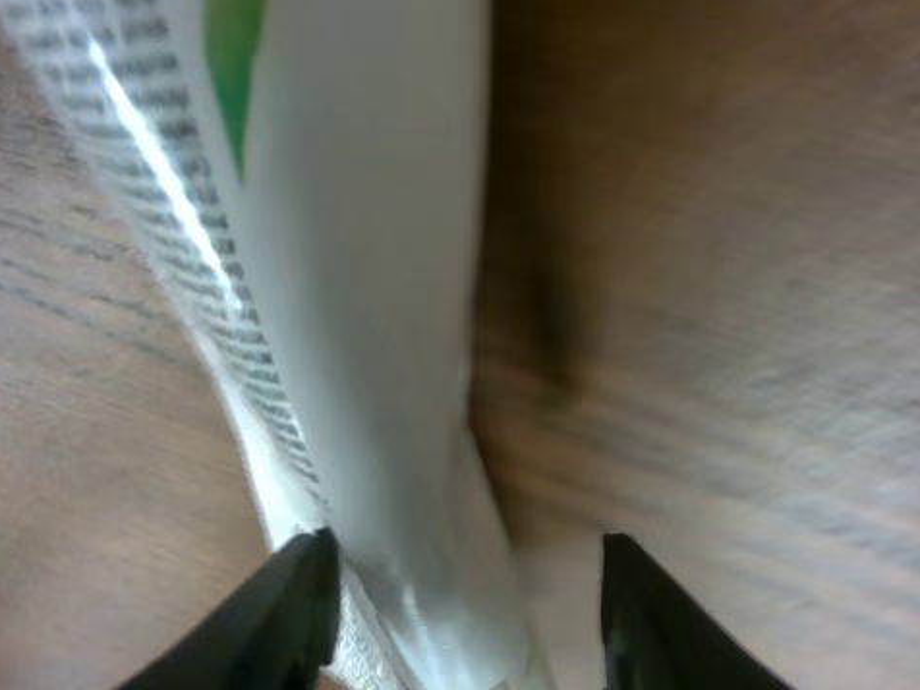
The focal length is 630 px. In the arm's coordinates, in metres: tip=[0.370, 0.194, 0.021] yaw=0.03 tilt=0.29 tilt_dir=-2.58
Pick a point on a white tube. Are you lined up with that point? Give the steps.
White tube: pixel (306, 229)
Where the gripper would land: (491, 443)
Gap right in the image ~ -0.021 m
Gap up in the image ~ 0.050 m
Image right, in the arm's axes = (cos(yaw), sin(yaw)) = (cos(0.03), sin(0.03)) = (1.000, 0.030)
Image up, in the arm's axes = (-sin(yaw), cos(yaw)) = (-0.030, 1.000)
Move = gap right * image right + gap up * image up = -0.021 * (1.000, 0.030) + 0.050 * (-0.030, 1.000) = (-0.023, 0.049) m
New position = tip + move = (0.370, 0.194) + (-0.023, 0.049) = (0.347, 0.243) m
Distance to move = sqrt((-0.023)**2 + 0.049**2) = 0.054 m
Lined up (within 0.02 m)? 0.054 >= 0.02, so no
